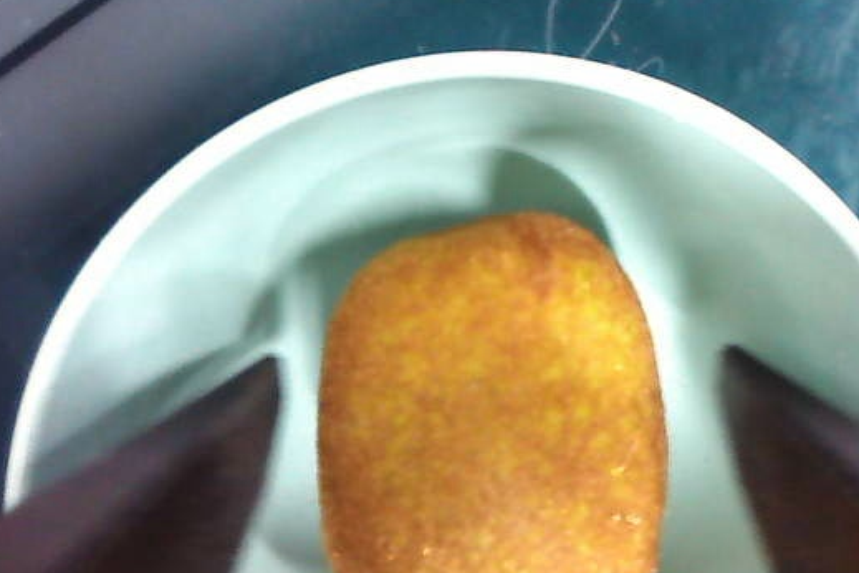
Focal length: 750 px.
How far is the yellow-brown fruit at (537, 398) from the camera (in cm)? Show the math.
Actual size ≈ 5.1 cm
Opposite edges: (320, 398), (661, 398)
Size in the image = 661 − 320 = 341 px
Distance = focal length × actual size ÷ size in the image = 750 × 5.1 ÷ 341 = 11.2 cm
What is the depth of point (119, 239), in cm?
9.0
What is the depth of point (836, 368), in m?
0.109
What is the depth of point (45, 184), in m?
0.147
